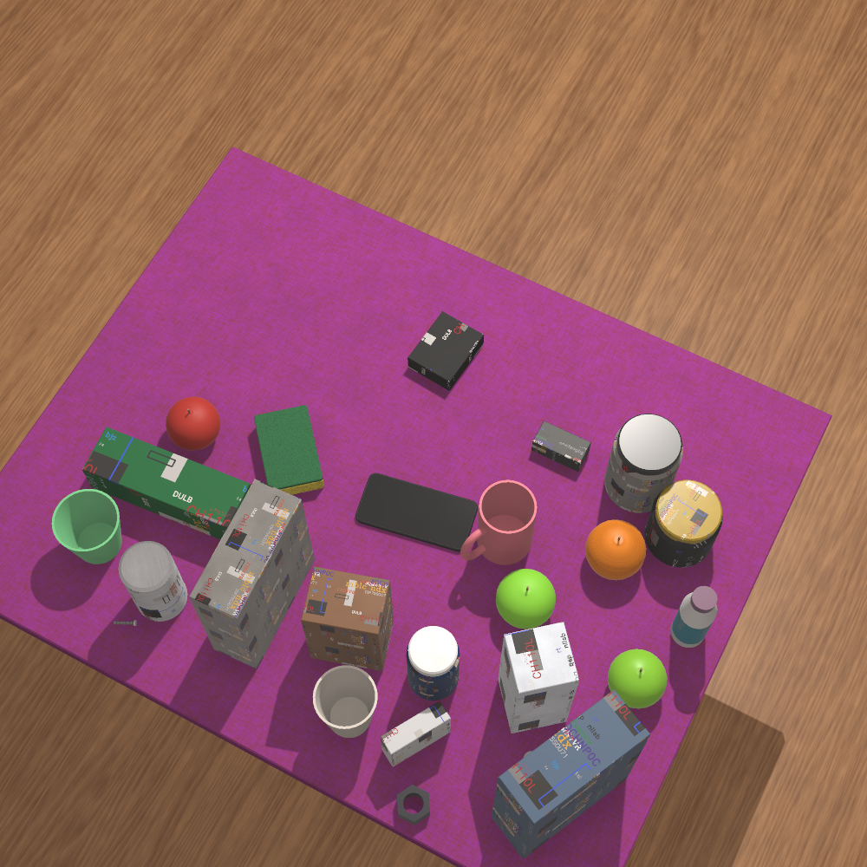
[INFO] direct distance the phone at (416, 511)–the box at (348, 618) (cm): 25
[INFO] distance camera to the can at (153, 581) (cm): 177
[INFO] range to the phone at (416, 511) (cm): 193
[INFO] the box at (348, 618) camera distance (cm): 172
[INFO] measured depth of point (45, 221) (cm): 288
[INFO] measured depth of point (783, 548) (cm): 259
